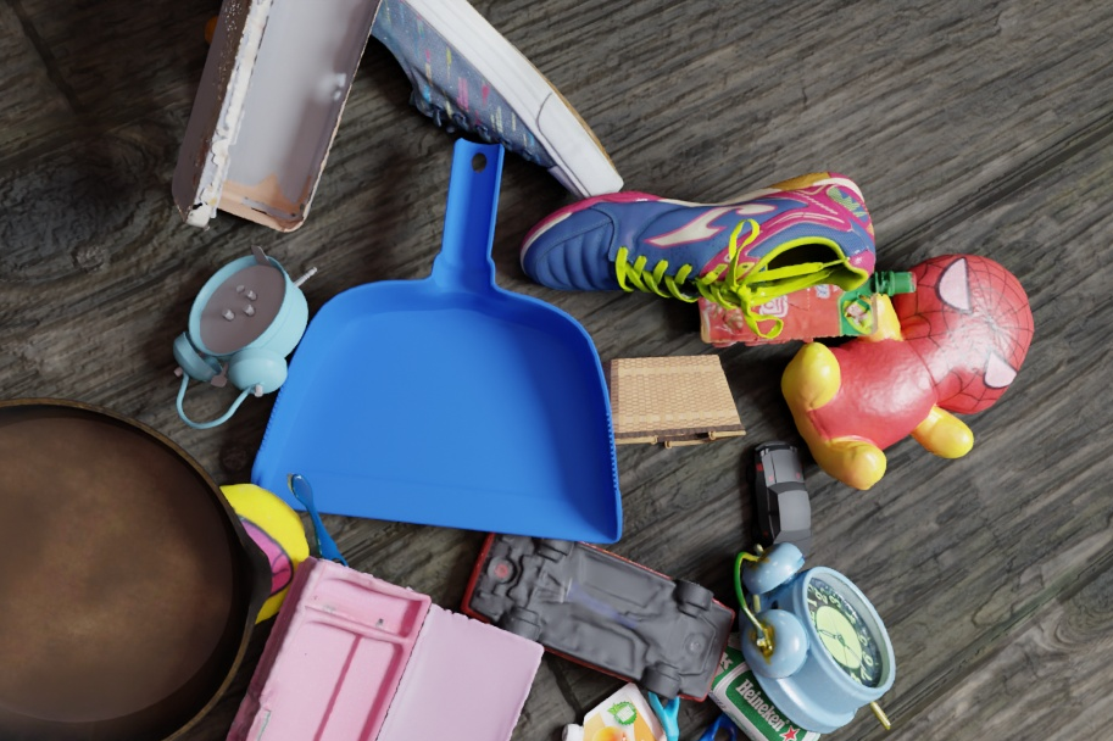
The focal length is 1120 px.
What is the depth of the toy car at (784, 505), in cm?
85.5
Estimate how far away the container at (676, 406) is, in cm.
80.6
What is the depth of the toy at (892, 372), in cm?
86.1
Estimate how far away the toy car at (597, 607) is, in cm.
78.9
